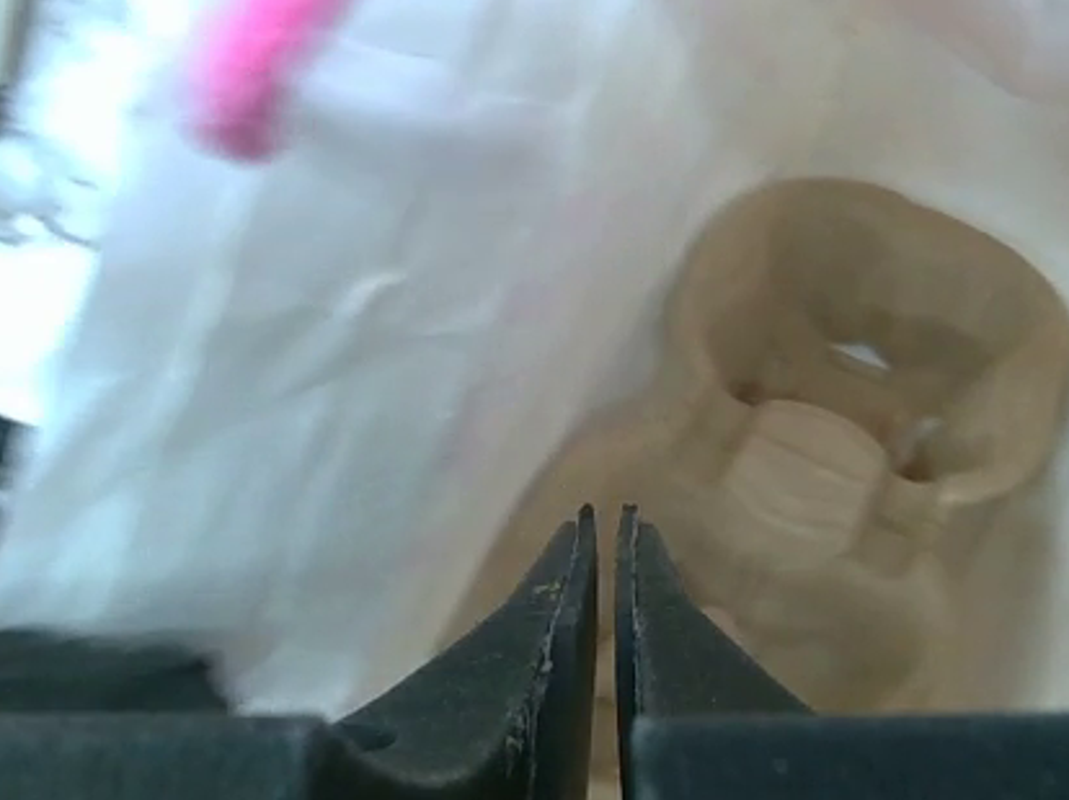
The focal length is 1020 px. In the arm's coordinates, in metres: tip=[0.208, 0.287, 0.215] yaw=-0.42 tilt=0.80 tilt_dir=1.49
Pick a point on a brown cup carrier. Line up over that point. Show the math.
Brown cup carrier: pixel (868, 362)
Going straight down, the gripper lands at: (834, 390)
Gap right in the image ≈ 0.015 m
Gap up in the image ≈ 0.013 m
Image right, in the arm's axes = (cos(yaw), sin(yaw)) = (cos(-0.42), sin(-0.42)) = (0.913, -0.408)
Image up, in the arm's axes = (-sin(yaw), cos(yaw)) = (0.408, 0.913)
Move = gap right * image right + gap up * image up = 0.015 * (0.913, -0.408) + 0.013 * (0.408, 0.913) = (0.019, 0.006) m
New position = tip + move = (0.208, 0.287) + (0.019, 0.006) = (0.227, 0.293) m
Distance to move = sqrt(0.019^2 + 0.006^2) = 0.01992 m
Lined up before moving (within 0.02 m)? 0.01992 < 0.02, so yes
